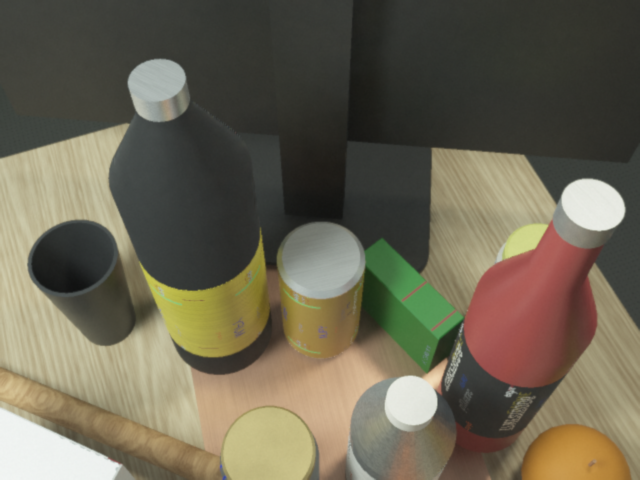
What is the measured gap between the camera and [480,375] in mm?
492

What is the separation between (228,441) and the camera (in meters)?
0.492

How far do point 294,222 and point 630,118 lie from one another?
0.302 meters

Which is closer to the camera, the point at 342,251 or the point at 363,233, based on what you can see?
the point at 342,251

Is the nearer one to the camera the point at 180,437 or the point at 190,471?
the point at 190,471

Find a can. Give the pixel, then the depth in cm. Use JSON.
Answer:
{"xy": [321, 288], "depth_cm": 54.4}

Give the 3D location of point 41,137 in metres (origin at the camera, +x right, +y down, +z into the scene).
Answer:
(-0.576, -0.212, 1.554)

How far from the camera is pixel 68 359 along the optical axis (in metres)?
0.646

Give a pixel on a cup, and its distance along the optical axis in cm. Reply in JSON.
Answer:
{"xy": [77, 269], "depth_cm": 62.6}

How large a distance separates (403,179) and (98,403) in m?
0.346

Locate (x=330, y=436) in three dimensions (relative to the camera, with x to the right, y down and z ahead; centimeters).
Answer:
(0.9, 16.0, 61.1)

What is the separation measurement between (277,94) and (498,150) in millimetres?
200

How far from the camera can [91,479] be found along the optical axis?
0.372 m

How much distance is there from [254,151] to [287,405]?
10.28 inches

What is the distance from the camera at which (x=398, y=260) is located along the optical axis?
61.1 centimetres

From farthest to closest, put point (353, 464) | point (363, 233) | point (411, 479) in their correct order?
point (363, 233) → point (353, 464) → point (411, 479)

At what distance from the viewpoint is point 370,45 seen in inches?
21.75

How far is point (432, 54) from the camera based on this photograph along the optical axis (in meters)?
0.554

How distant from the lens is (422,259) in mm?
686
